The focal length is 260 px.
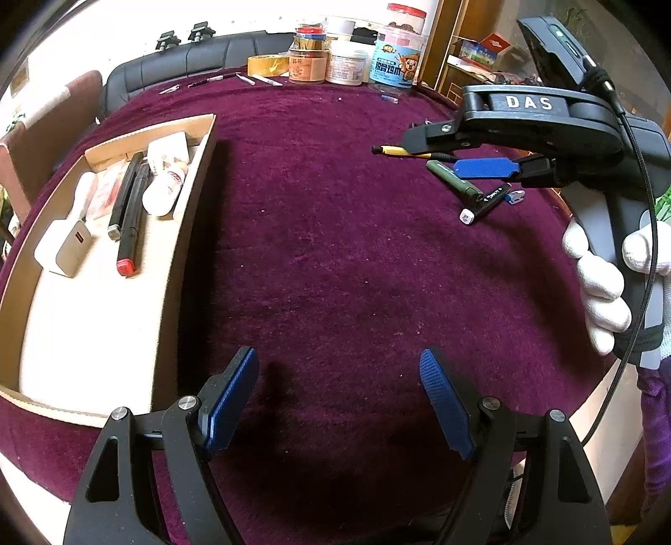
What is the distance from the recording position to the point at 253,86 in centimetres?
39.8

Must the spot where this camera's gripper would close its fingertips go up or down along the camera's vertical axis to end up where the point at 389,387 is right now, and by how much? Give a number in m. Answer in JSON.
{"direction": "down", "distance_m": 0.025}

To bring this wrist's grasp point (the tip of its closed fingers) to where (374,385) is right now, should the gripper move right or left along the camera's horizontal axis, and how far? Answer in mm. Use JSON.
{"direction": "right", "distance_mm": 22}

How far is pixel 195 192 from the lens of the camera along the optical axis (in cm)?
17.5

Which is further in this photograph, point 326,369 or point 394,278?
point 394,278

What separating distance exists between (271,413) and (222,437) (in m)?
0.06

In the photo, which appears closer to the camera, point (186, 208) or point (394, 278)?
point (186, 208)

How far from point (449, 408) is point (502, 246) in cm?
21.1

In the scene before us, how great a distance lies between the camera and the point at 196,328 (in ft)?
0.45

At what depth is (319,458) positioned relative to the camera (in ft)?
0.36

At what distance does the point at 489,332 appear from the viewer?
16.7 cm

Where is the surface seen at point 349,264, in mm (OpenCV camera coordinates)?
(9, -13, 181)

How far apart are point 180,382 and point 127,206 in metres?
0.16

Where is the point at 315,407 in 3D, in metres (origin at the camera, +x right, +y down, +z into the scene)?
(-0.011, 0.066, 0.125)

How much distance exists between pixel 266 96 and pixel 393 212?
0.35m

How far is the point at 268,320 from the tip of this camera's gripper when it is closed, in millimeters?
46

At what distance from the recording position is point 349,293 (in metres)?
0.17

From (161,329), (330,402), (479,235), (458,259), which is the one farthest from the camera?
(479,235)

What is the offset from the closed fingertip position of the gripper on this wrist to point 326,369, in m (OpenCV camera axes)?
(-0.006, 0.013, 0.008)

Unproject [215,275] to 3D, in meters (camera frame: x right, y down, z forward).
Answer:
(-0.082, -0.005, 0.159)

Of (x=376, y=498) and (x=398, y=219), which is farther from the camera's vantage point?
(x=398, y=219)

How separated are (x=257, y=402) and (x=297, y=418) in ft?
0.07

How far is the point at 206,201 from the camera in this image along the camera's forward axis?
19.6 centimetres

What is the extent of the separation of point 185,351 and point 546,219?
0.45 metres

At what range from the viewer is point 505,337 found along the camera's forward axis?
6.55 inches

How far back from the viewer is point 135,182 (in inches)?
7.00

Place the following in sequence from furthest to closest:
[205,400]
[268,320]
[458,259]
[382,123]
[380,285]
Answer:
[382,123] > [458,259] > [380,285] > [268,320] > [205,400]
